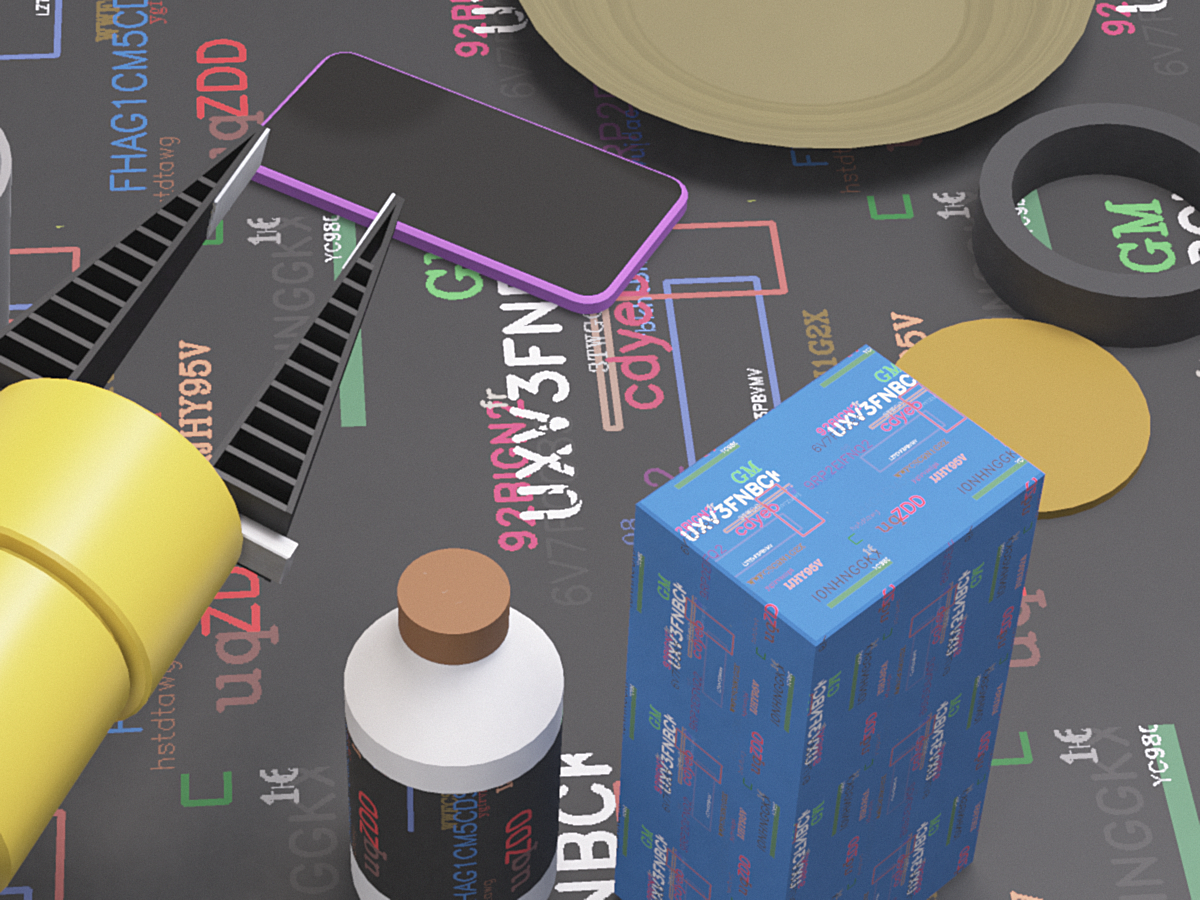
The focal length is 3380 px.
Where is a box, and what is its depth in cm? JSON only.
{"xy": [822, 649], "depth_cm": 83.2}
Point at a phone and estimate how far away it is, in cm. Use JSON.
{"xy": [470, 182], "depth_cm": 117.6}
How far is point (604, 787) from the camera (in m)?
1.008
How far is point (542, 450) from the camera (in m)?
1.101
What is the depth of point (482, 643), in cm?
89.5
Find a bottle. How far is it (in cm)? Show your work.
Location: (454, 741)
Edge pixels: (345, 724), (562, 724)
Size in pixels = 562 - 345 = 217 px
Actual size ≈ 5.9 cm
Distance from the camera = focal length · actual size / size in pixels = 3380 · 5.9 / 217 = 91.9 cm
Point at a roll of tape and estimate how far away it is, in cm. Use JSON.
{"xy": [1064, 280], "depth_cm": 112.8}
